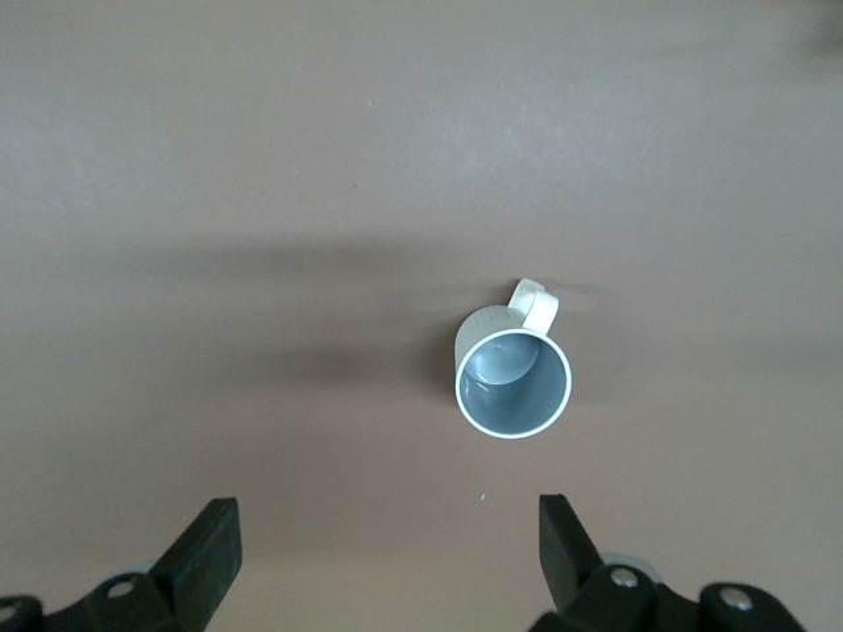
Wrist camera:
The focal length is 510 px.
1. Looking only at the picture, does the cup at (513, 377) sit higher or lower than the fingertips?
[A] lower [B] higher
B
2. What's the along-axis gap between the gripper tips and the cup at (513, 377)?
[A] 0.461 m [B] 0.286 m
B
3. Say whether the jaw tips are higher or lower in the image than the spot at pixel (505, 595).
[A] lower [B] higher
B
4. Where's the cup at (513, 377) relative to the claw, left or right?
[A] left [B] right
B
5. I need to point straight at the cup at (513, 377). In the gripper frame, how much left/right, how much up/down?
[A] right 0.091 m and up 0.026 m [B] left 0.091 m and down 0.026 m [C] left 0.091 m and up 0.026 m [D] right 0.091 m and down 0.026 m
D
